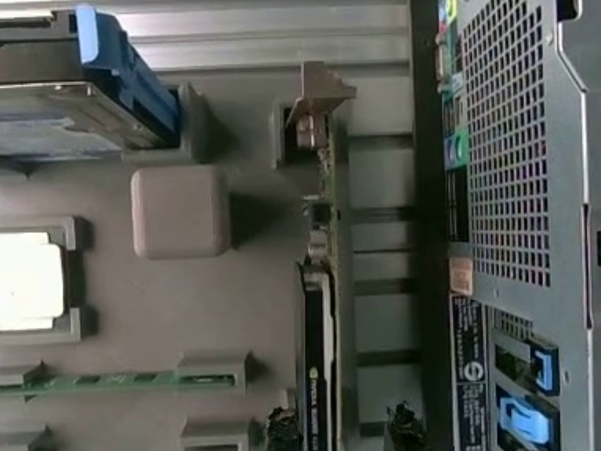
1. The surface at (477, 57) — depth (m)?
0.267 metres
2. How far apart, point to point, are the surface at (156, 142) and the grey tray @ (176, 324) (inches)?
4.1 inches
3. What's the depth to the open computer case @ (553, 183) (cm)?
19.4 centimetres
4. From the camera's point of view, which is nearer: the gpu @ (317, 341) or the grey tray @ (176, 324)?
the gpu
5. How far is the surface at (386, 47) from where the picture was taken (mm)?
342 millimetres
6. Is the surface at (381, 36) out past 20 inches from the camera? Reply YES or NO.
NO
